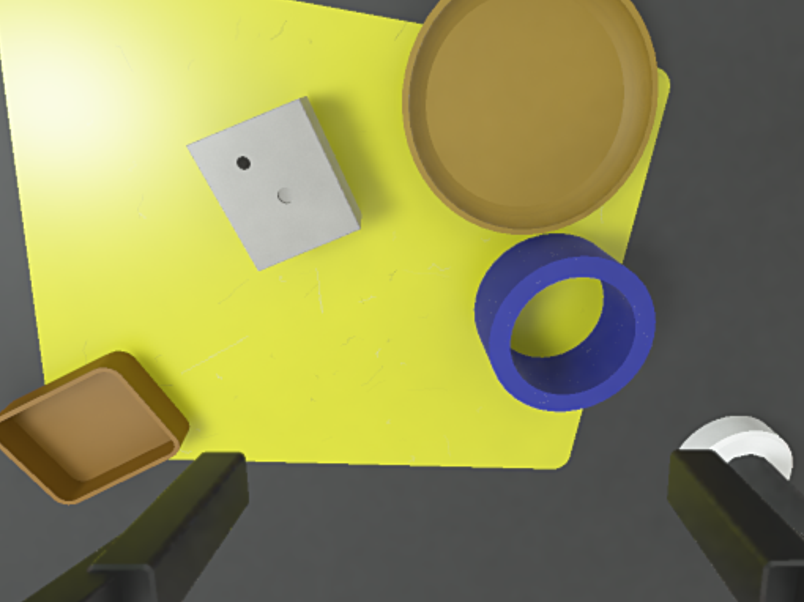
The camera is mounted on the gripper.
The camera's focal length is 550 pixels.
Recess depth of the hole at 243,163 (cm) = 1.3
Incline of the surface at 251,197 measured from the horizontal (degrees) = 0
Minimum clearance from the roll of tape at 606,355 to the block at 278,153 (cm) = 8.5
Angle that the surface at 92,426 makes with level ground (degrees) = 0
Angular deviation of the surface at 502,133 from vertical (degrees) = 90
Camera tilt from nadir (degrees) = 23
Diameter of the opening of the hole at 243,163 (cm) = 0.7
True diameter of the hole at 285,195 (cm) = 0.8
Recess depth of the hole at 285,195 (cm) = 0.3
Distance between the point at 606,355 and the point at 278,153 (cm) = 22.6
